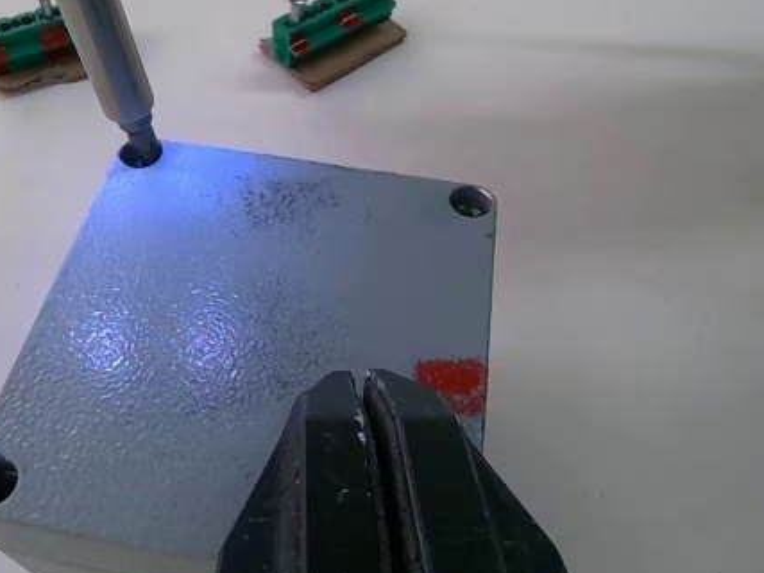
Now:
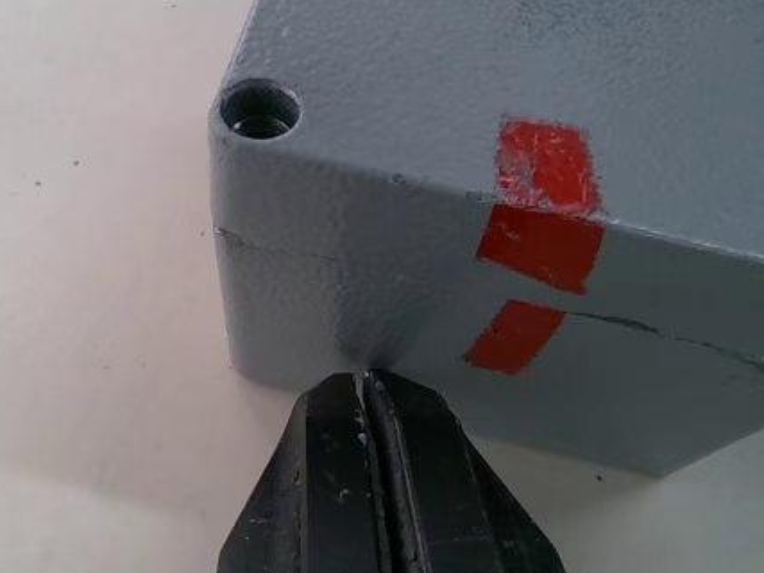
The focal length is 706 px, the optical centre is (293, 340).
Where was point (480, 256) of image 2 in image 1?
moved
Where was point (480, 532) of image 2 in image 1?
on the gripper
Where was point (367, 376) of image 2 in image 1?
on the gripper
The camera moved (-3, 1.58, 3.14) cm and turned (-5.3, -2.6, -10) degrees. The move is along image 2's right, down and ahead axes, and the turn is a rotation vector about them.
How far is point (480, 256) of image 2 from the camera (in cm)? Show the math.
Same point in image 1: it moved, so can't triangulate
Depth ~ 7.0 cm
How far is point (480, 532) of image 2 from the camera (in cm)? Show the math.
Same point in image 1: it moves with the camera, so can't triangulate
Depth ~ 6.3 cm
